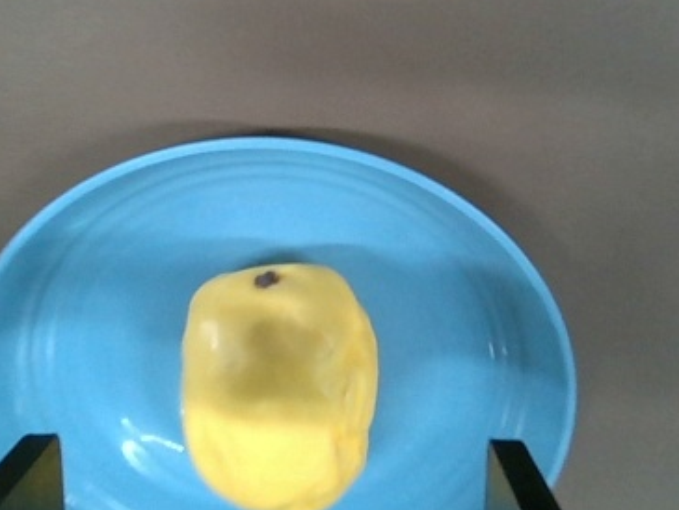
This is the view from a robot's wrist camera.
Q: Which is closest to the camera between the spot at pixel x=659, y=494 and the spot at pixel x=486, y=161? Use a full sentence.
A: For the spot at pixel x=659, y=494 versus the spot at pixel x=486, y=161, closer to the camera is the spot at pixel x=486, y=161.
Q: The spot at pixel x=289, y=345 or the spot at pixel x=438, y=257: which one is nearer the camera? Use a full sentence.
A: Between the spot at pixel x=438, y=257 and the spot at pixel x=289, y=345, the nearer to the camera turns out to be the spot at pixel x=289, y=345.
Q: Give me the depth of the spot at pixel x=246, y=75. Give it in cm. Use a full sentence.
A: From the viewpoint of this photo, the spot at pixel x=246, y=75 is 21.0 cm away.
